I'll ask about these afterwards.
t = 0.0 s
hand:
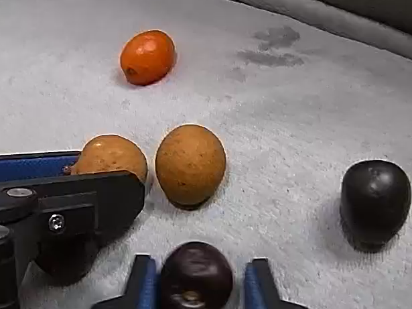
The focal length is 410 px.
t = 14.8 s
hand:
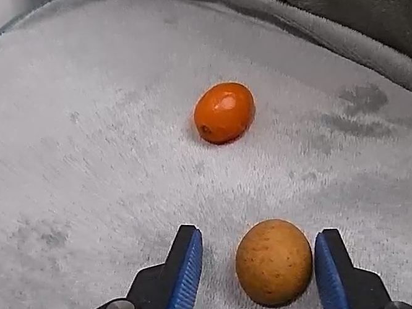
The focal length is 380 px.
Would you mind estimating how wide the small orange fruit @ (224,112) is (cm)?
2.7 centimetres
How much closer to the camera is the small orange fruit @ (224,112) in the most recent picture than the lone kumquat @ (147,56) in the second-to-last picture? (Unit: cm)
2.7 centimetres
